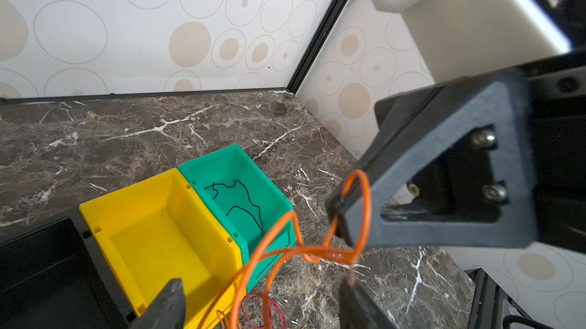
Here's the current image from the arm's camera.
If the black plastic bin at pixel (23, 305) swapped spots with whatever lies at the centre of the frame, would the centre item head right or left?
Left
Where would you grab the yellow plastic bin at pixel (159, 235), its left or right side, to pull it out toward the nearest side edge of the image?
Left
